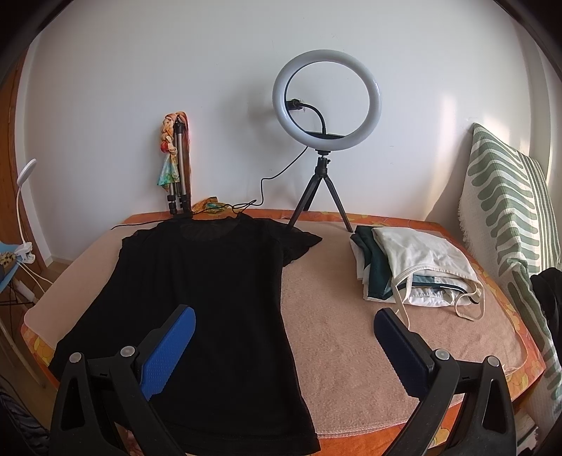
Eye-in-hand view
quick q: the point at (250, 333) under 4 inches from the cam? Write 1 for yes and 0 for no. 0
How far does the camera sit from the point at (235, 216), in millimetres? Around 644 millimetres.
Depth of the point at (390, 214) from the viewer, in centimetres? Estimated at 66.9 centimetres.
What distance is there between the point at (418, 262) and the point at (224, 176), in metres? Close to 0.576 metres.
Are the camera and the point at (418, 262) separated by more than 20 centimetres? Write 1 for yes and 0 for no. 1
